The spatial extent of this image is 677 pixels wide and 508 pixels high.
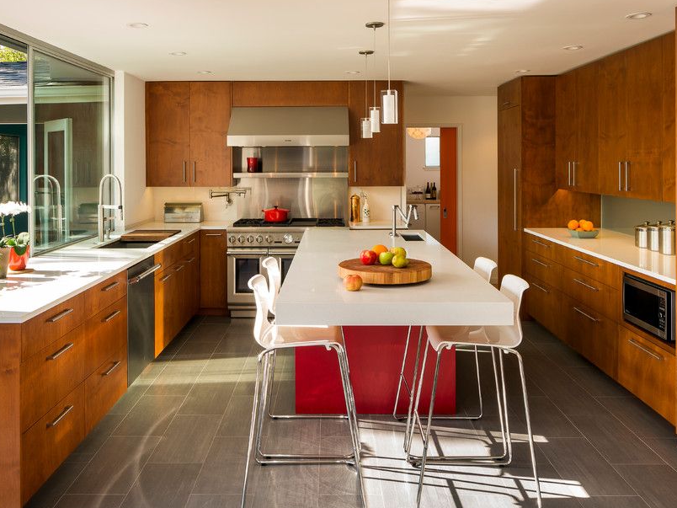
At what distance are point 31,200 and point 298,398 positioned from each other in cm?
241

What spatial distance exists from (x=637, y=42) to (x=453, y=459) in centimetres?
344

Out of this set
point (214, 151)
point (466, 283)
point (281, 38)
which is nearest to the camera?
point (466, 283)

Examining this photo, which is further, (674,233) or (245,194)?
(245,194)

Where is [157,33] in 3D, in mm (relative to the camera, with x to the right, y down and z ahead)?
(-1202, -1469, 5033)

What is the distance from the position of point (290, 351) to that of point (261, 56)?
238cm

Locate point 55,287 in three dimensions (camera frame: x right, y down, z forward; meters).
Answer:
(-1.39, 0.17, 3.69)

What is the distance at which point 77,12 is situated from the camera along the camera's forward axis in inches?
172

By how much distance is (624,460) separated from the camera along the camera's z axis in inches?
147

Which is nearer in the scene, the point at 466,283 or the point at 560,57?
the point at 466,283

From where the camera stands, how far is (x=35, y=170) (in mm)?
5309

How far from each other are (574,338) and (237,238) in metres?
3.35

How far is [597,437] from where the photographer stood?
4062mm

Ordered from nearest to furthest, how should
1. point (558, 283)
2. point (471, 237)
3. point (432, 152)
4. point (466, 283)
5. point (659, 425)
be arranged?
point (466, 283)
point (659, 425)
point (558, 283)
point (471, 237)
point (432, 152)

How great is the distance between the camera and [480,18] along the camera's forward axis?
4.50m

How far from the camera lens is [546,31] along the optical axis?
16.2ft

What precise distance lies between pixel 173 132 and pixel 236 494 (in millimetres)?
5011

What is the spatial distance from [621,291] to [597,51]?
2064mm

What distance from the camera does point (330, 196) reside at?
796 centimetres

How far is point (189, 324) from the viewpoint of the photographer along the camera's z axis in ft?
23.6

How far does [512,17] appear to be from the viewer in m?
4.48

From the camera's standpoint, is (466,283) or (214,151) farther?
(214,151)

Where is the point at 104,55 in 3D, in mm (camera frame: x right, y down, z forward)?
(-1836, -1562, 5948)
